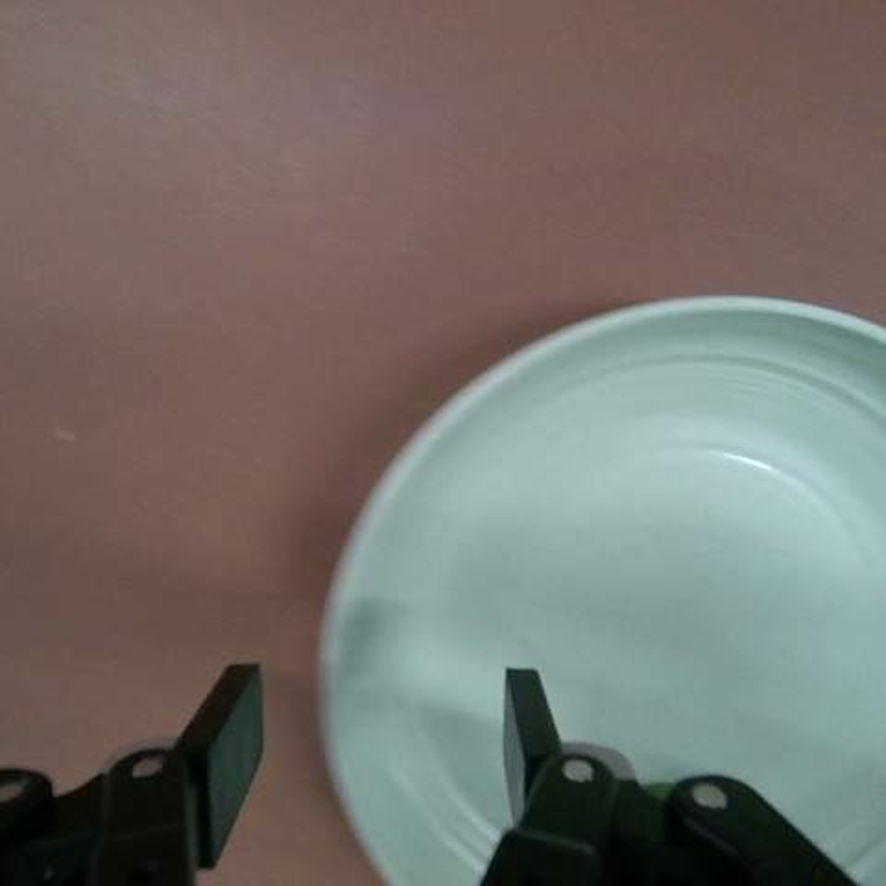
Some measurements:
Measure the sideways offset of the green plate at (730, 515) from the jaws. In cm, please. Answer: 9.3 cm right
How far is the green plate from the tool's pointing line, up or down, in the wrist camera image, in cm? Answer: 3.6 cm up
